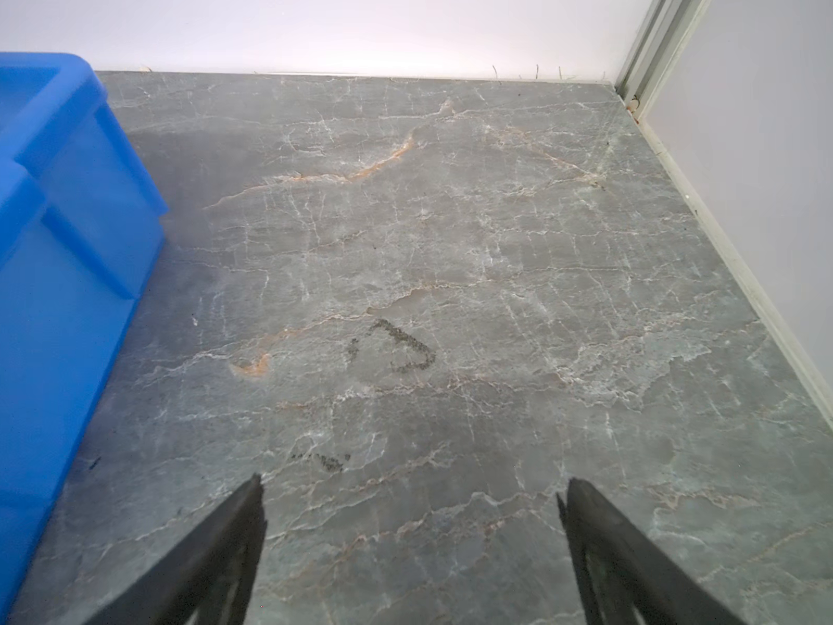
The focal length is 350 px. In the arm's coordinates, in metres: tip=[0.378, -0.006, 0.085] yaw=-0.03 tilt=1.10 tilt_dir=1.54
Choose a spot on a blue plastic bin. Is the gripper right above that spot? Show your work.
Blue plastic bin: pixel (57, 248)
Where the gripper would land: (409, 530)
Offset right in the image ≈ -0.150 m
Offset up in the image ≈ 0.091 m
Image right, in the arm's axes = (cos(yaw), sin(yaw)) = (cos(-0.03), sin(-0.03)) = (1.000, -0.030)
Image up, in the arm's axes = (-sin(yaw), cos(yaw)) = (0.030, 1.000)
Move = offset right × image right + offset up × image up = -0.150 × (1.000, -0.030) + 0.091 × (0.030, 1.000) = (-0.147, 0.096) m
Target = tip + move = (0.378, -0.006) + (-0.147, 0.096) = (0.231, 0.090) m
Distance to move = √((-0.147)² + 0.096²) = 0.176 m
Lined up (within 0.02 m)? 0.176 ≥ 0.02, so no
